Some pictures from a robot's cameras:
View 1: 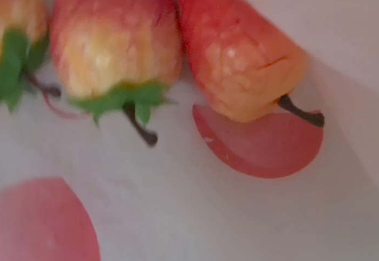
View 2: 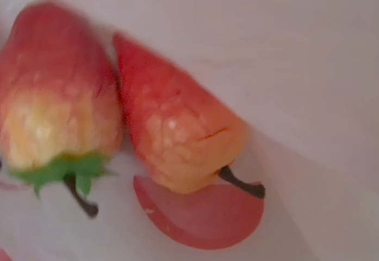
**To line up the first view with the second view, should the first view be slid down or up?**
down

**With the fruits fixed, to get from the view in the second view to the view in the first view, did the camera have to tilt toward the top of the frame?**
no

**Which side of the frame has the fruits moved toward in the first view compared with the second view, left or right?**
right

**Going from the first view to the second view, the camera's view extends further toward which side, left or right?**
right

